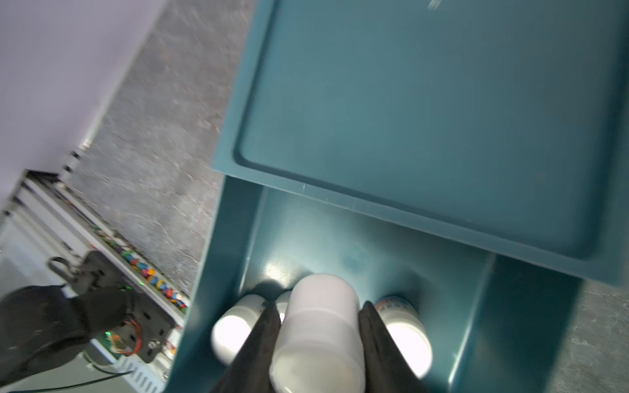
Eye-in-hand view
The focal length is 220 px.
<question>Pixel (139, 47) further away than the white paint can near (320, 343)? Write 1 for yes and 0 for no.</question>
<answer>1</answer>
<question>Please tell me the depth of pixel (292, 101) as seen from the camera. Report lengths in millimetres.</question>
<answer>Around 110 millimetres.</answer>
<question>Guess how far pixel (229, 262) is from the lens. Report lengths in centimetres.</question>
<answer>I'd say 15.8 centimetres.</answer>
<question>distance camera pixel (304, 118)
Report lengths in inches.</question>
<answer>Around 4.3 inches.</answer>
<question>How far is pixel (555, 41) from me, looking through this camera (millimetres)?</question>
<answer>The depth is 94 millimetres.</answer>
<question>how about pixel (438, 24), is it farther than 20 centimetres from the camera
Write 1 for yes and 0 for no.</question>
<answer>0</answer>
